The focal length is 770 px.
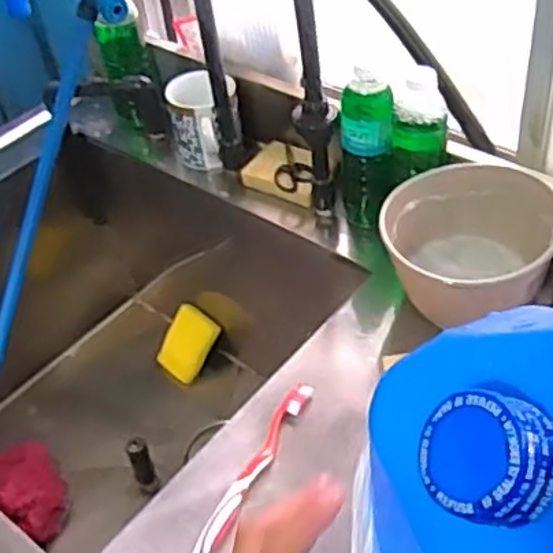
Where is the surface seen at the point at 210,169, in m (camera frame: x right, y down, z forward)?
(-0.085, -0.143, 1.010)

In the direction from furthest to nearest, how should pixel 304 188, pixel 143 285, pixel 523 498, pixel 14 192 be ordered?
1. pixel 143 285
2. pixel 14 192
3. pixel 304 188
4. pixel 523 498

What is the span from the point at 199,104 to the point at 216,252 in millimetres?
409

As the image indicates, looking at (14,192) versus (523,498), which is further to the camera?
(14,192)

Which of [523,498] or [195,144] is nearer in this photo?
[523,498]

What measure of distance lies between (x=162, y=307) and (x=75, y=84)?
0.446 m

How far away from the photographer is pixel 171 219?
1299 mm

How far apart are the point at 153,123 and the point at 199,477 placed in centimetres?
56.4

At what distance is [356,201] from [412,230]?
102 mm

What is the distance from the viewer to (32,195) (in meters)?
1.061

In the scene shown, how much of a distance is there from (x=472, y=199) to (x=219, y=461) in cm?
37.8

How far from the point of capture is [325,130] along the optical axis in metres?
0.841

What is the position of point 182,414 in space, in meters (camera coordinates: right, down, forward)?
(-0.143, 0.212, 1.227)

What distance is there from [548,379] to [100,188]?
1.037m

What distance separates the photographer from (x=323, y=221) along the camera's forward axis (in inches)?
36.76

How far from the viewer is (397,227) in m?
0.788

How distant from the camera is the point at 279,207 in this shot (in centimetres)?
98.5

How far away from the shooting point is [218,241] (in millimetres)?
1344

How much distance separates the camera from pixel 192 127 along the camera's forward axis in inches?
38.46

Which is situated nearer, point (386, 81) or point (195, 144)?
point (386, 81)

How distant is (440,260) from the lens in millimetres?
825

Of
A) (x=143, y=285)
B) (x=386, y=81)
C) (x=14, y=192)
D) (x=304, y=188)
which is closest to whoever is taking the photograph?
(x=386, y=81)

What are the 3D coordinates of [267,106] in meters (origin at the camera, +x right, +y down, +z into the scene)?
(-0.010, -0.225, 0.996)
